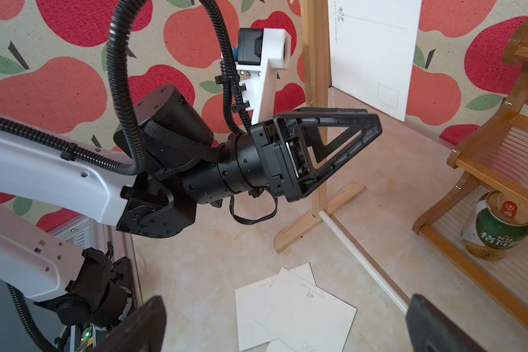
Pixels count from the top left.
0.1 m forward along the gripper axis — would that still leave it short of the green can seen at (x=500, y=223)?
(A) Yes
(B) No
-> A
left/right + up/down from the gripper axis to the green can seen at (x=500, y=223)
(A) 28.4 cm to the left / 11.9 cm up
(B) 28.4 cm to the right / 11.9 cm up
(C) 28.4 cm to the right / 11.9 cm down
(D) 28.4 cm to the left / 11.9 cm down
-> C
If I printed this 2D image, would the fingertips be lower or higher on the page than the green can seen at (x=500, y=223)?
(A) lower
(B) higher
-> A
